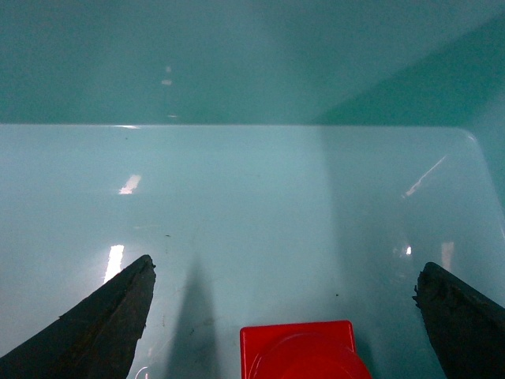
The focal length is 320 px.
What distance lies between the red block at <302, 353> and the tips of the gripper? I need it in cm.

3.2 centimetres

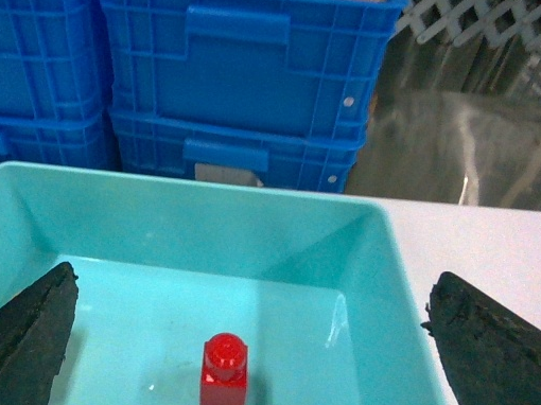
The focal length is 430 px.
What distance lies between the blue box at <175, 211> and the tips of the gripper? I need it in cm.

26.0 centimetres

